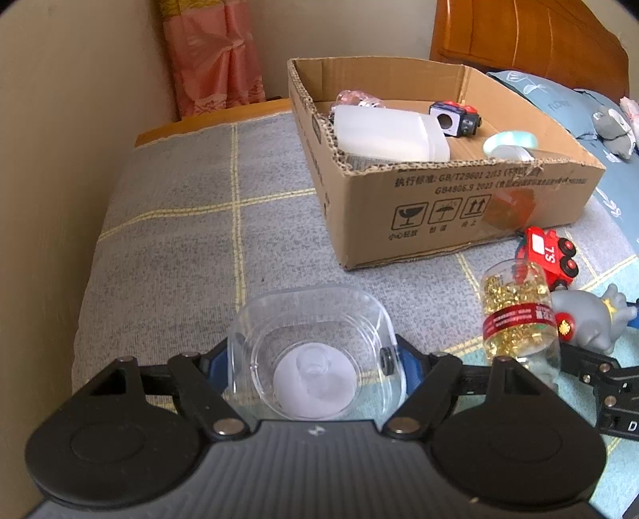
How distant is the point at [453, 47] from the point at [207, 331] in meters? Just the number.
1.147

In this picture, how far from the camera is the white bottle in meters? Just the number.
0.186

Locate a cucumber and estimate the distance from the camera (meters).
Can't see any cucumber.

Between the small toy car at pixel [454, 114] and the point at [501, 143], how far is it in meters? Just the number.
0.063

